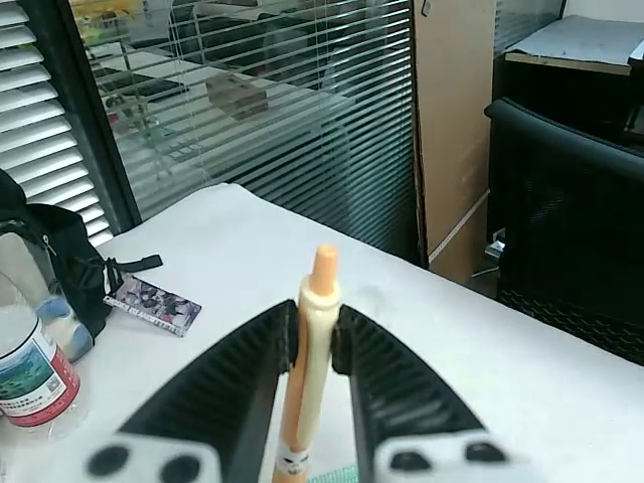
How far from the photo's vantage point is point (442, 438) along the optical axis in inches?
3.27

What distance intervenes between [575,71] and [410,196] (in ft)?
2.23

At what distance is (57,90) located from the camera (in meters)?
0.60

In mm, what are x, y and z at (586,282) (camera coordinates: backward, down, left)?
(-620, 55, -347)

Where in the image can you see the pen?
[319,277]

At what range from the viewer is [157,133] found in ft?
2.42

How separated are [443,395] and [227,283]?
52.8cm

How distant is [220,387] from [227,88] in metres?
0.79

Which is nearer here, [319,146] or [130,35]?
[130,35]

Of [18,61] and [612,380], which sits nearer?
[612,380]

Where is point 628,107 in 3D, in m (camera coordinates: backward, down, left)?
(-1.073, -0.318, -0.701)

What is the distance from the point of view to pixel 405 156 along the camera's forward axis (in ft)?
4.34

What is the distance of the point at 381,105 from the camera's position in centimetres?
116.0

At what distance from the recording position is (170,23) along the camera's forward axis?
27.08 inches

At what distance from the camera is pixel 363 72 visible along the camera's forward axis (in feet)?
3.50

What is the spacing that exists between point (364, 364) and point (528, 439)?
36.9 centimetres

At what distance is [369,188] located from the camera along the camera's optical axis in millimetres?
1245

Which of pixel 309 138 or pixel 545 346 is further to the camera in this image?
pixel 309 138
